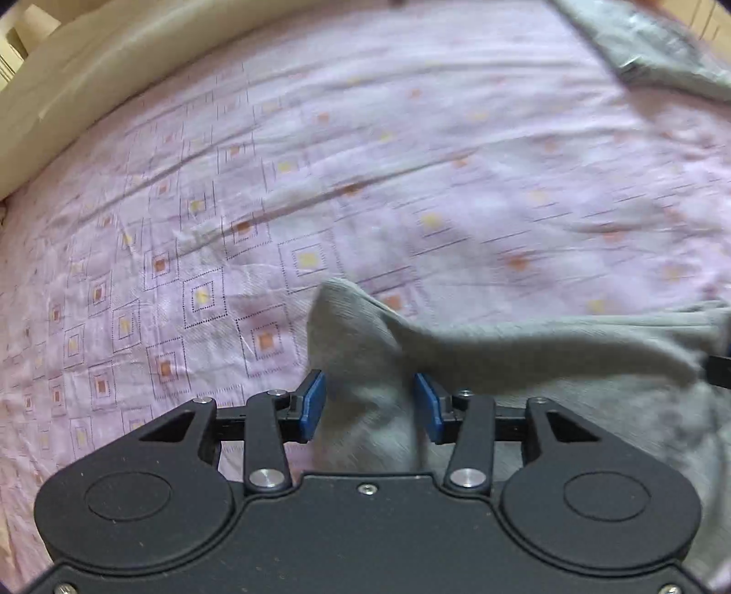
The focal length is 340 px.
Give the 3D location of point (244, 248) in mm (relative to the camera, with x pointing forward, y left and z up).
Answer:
(223, 85, 36)

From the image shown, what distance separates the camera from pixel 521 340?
144 millimetres

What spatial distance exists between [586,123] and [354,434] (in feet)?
0.96

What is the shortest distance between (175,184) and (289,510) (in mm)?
300

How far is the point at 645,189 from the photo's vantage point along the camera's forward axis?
0.19 meters

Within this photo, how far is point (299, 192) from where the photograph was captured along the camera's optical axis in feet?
0.75

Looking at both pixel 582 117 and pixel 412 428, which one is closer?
pixel 412 428

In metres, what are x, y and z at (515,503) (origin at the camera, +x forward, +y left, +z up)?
(0.050, -0.027, -0.037)

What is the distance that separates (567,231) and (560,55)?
9.37 inches

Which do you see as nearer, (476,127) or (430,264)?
(430,264)

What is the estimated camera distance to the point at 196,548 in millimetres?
39

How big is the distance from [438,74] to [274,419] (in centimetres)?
30.4

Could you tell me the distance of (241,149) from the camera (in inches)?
10.17

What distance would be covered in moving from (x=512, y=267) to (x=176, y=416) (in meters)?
0.18

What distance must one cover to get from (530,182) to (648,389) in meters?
0.15

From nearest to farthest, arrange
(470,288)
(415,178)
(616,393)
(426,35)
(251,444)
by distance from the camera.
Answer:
(251,444), (616,393), (470,288), (415,178), (426,35)

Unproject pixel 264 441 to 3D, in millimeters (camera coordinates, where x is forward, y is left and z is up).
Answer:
(73, 25, -33)

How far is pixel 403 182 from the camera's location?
220 mm

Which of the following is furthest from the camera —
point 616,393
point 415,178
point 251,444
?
point 415,178

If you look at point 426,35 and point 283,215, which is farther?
point 426,35

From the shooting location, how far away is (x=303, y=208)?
8.86 inches

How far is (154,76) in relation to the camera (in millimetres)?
343

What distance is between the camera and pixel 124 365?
0.688 ft
